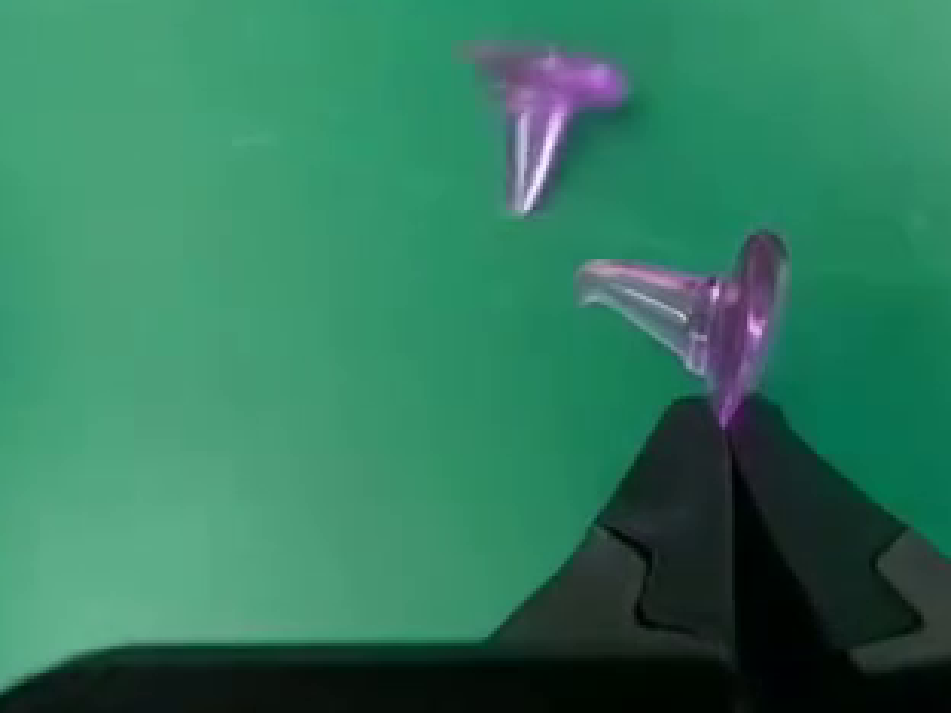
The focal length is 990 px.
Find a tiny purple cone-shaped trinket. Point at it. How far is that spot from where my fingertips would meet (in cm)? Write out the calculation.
Where the fingertips would meet: pixel (722, 445), depth: about 10.9 cm
Tiny purple cone-shaped trinket: pixel (550, 83), depth: about 13.5 cm
Forward = object depth - fingertip depth = 13.5 - 10.9 = 2.6 cm
Right of the fingertips: about -2.1 cm
Down from the fingertips: about -4.5 cm
Straight-line distance = sqrt(forward^2 + right^2 + down^2) = sqrt(2.6^2 + (-2.1)^2 + (-4.5)^2) = 5.6 cm
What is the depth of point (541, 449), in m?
0.136
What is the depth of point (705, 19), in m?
0.130
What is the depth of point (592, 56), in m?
0.135
